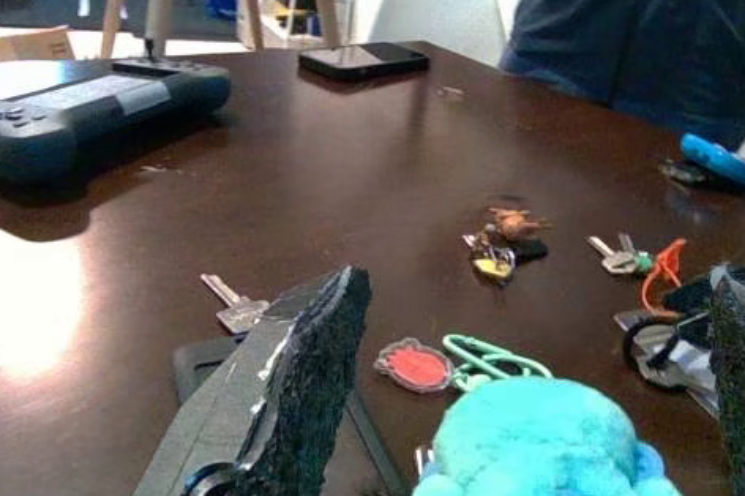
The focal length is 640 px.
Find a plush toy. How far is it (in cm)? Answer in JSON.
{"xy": [542, 476], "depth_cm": 19.0}
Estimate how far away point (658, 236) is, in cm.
45.2
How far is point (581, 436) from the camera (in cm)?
20.5
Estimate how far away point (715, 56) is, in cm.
83.8
